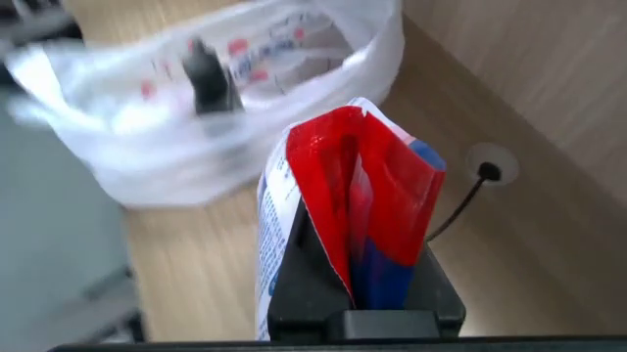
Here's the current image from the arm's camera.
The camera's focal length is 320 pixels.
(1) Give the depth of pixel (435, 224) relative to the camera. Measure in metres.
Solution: around 0.298 metres
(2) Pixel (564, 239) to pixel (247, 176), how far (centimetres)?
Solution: around 31.1 centimetres
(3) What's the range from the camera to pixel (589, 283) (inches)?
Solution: around 10.5 inches
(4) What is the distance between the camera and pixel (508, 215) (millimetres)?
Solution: around 299 millimetres
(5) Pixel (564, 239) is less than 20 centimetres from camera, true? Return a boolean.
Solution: false
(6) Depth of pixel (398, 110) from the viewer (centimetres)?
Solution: around 36.7 centimetres
